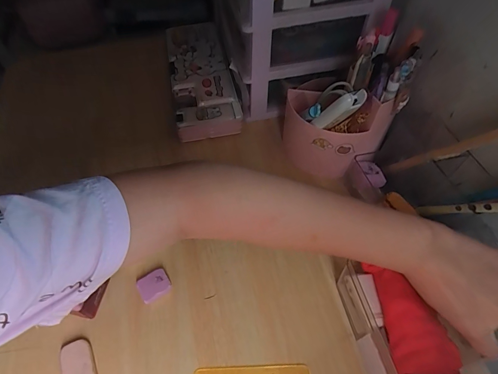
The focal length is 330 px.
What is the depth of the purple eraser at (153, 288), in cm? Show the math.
Endpoints: (139, 293), (168, 276)
Real size ≈ 3.3 cm
Apparent size = sqrt((168 - 139)^2 + (293 - 276)^2) = 34 px
Depth = focal length * real size / apparent size = 330 * 3.3 / 34 = 32.0 cm
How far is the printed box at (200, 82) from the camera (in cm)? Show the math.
Endpoints: (193, 24), (212, 138)
Real size ≈ 17.3 cm
Apparent size = sqrt((212 - 193)^2 + (138 - 24)^2) = 116 px
Depth = focal length * real size / apparent size = 330 * 17.3 / 116 = 49.2 cm
